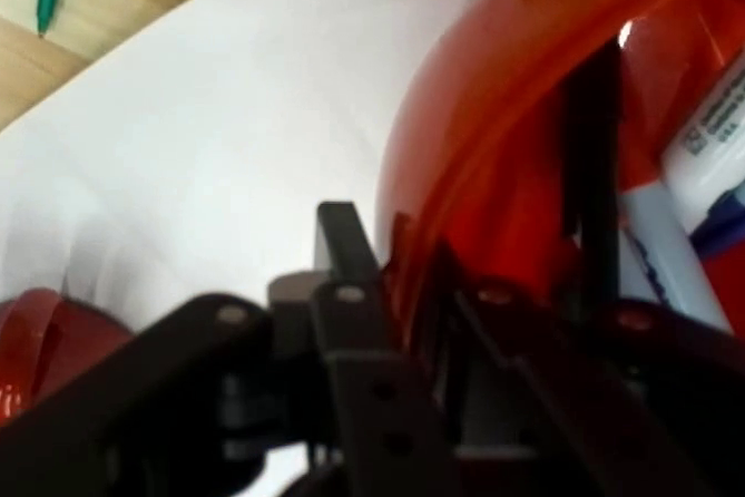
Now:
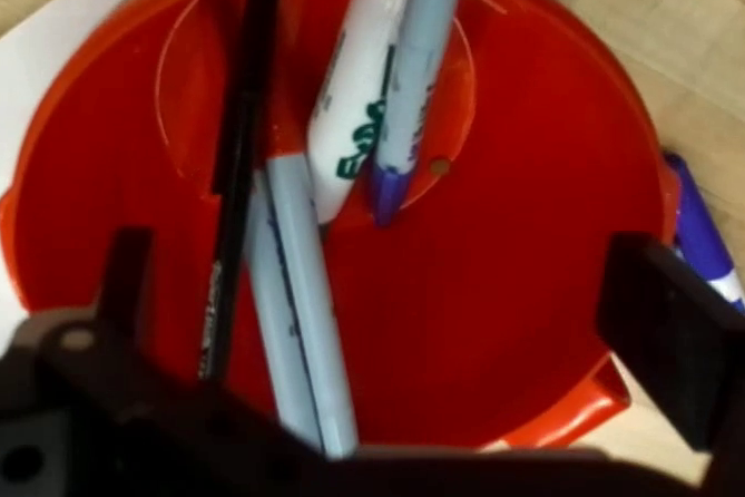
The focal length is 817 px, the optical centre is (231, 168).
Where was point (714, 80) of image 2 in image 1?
out of view
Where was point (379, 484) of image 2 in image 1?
on the gripper
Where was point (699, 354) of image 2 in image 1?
on the gripper
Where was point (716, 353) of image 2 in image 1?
on the gripper
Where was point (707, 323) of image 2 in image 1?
on the gripper
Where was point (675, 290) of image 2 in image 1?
on the gripper
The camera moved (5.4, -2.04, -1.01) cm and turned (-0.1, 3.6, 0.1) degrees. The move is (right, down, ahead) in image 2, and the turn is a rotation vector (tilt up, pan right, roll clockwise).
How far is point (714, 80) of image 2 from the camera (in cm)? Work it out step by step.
In image 1: out of view, so can't triangulate
Depth by eye ~ 23.3 cm
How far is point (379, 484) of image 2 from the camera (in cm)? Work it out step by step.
In image 1: it moves with the camera, so can't triangulate
Depth by eye ~ 8.2 cm
